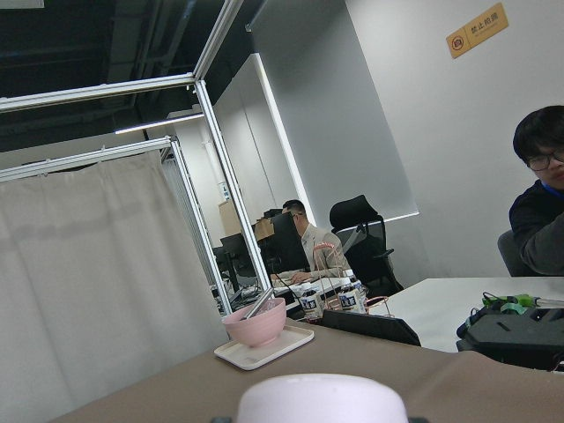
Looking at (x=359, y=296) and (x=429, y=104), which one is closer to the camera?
(x=359, y=296)

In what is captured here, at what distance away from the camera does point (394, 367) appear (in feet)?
2.518

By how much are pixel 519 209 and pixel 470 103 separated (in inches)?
63.78

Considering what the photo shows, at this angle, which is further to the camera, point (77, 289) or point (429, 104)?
point (429, 104)

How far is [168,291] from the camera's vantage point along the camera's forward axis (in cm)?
190.1

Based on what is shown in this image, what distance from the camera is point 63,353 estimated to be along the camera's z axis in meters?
1.659

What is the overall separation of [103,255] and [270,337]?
1.018 m

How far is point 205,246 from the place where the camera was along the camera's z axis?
2034mm

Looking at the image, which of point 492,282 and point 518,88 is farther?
point 518,88

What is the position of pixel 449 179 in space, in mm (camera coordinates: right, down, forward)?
(1214, -225, 2967)

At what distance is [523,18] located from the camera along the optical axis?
7.446 feet

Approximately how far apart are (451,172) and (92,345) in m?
2.507

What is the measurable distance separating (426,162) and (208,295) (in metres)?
2.006

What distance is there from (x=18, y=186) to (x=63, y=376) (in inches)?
32.31

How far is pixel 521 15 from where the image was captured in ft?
7.464

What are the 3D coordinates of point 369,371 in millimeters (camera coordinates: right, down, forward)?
(166, 309, 781)

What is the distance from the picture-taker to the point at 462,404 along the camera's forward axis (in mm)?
576

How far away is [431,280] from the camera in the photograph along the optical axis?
1672 millimetres

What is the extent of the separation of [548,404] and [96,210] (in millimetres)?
1806

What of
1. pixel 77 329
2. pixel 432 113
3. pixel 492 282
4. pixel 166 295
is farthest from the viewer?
pixel 432 113

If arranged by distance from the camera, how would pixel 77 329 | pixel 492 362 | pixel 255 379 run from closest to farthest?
1. pixel 492 362
2. pixel 255 379
3. pixel 77 329

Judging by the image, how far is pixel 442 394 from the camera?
61.8 centimetres

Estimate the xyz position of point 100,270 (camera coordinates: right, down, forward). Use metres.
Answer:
(-0.804, 0.264, 1.799)
